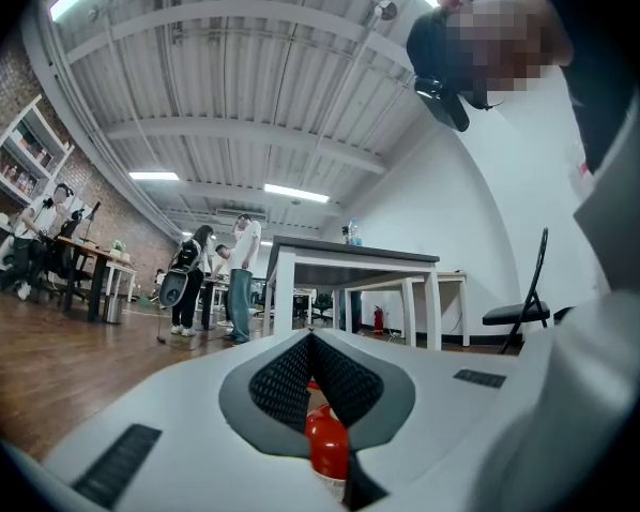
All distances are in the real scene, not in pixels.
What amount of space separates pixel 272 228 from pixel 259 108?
3803 millimetres

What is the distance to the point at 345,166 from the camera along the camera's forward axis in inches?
117.55

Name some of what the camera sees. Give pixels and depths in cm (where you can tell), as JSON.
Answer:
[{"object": "table", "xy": [347, 257], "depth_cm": 59.5}, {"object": "extinguisher", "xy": [328, 448]}]

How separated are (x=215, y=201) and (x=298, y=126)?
3.177 meters

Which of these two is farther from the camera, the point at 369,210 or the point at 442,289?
the point at 369,210

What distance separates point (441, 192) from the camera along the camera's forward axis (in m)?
1.759

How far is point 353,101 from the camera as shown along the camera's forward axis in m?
1.715

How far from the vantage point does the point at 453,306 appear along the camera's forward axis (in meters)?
1.577

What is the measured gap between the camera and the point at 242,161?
2700 millimetres

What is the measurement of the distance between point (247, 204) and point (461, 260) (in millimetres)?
4707

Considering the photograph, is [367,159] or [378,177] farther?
[378,177]

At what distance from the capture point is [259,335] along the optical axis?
7.163ft

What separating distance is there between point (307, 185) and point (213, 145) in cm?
216.3

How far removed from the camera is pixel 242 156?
102.41 inches

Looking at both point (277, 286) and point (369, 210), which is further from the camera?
point (369, 210)

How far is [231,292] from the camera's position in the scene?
1.699 meters

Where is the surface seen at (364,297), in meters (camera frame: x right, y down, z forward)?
(0.915, 0.854, 3.237)

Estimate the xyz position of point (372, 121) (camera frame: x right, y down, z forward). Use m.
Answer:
(0.859, -2.107, 2.020)
